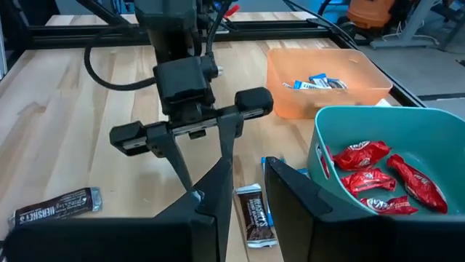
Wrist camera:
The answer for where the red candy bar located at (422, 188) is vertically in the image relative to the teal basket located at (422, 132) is down.
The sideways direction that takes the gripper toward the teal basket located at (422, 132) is right.
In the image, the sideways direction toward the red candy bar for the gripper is right.
